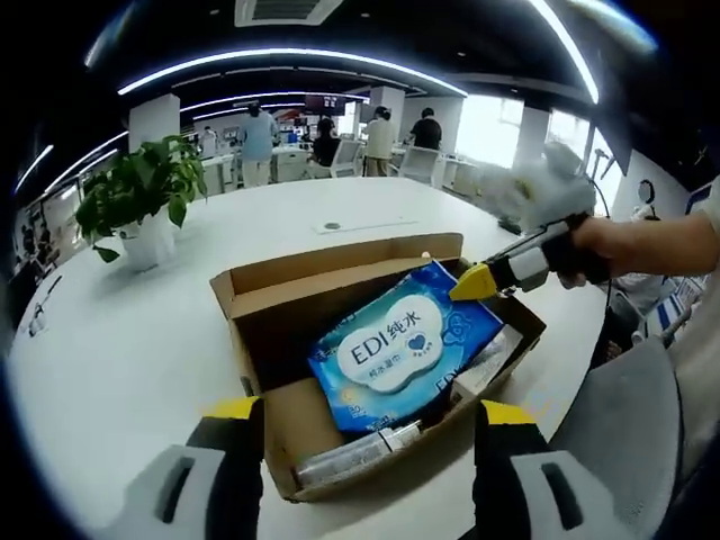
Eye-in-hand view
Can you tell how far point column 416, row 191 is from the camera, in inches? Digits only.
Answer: 38.0
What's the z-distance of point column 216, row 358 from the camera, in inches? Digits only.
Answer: 9.5
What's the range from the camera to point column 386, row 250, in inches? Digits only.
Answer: 16.8
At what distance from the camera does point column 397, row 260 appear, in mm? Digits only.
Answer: 410
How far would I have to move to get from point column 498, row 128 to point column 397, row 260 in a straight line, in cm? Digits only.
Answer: 509.9
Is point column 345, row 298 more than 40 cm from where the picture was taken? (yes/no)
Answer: no
